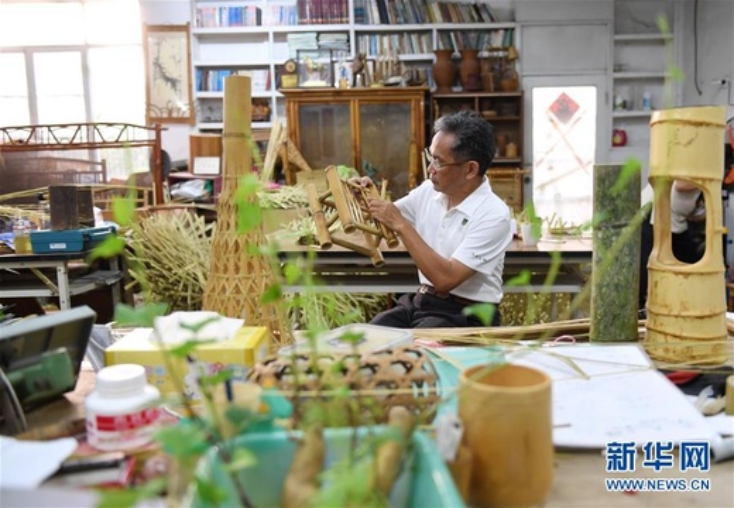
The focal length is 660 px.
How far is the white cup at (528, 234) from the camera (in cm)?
314.5
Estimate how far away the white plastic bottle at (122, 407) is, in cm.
91.9
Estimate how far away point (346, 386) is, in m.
0.988
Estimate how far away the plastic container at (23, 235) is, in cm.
327.1
